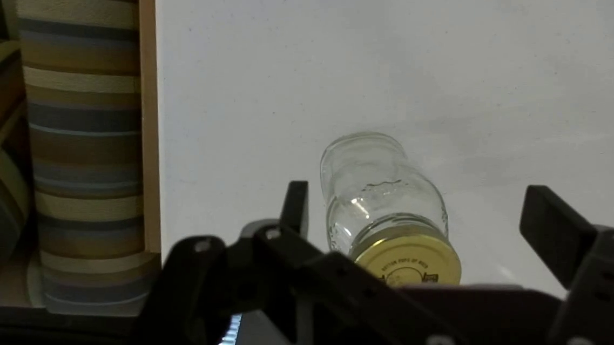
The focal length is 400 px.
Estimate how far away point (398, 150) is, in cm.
35.9
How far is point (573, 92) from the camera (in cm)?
38.5
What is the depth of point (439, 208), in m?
0.25
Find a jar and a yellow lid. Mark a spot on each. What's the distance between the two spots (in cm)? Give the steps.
Jar: pixel (387, 220), depth ≈ 22.9 cm
Yellow lid: pixel (406, 254), depth ≈ 21.7 cm
Gap across the image ≈ 1.9 cm
Depth gap = 22.9 - 21.7 = 1.2 cm
Distance = sqrt(gap across the image^2 + depth gap^2) = sqrt(1.9^2 + 1.2^2) = 2.2 cm
